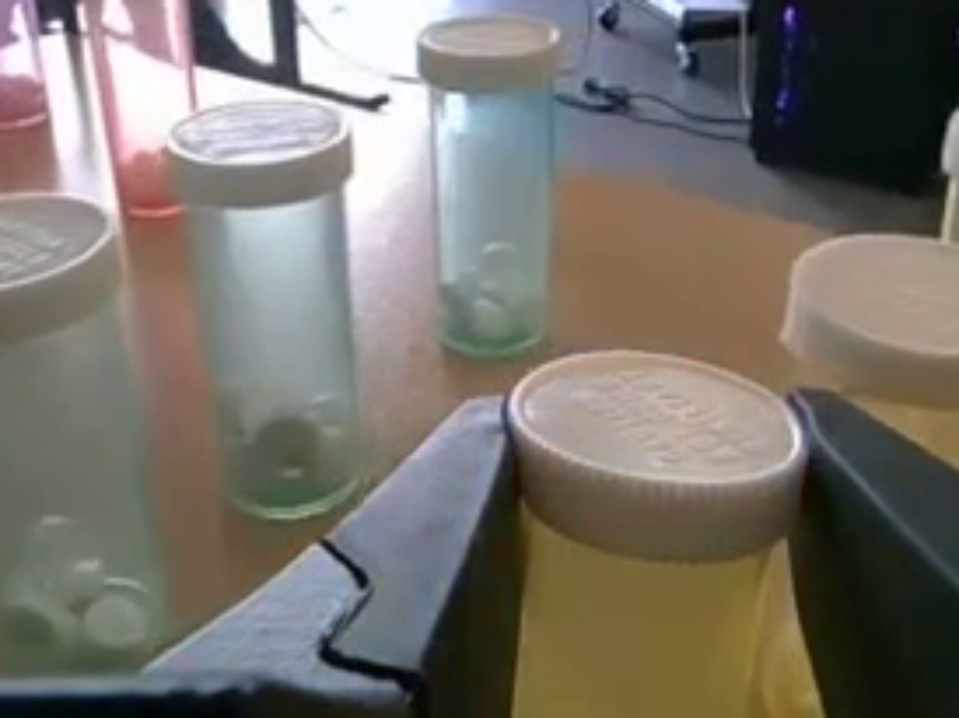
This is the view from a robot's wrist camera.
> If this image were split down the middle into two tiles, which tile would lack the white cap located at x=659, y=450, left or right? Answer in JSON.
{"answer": "left"}
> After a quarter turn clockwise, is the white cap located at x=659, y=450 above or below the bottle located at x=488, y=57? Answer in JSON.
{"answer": "below"}
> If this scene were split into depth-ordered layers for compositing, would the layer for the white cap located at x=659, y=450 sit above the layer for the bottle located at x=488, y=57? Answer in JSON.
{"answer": "yes"}
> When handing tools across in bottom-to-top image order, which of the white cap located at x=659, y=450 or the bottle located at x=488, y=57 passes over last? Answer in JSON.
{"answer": "the bottle"}
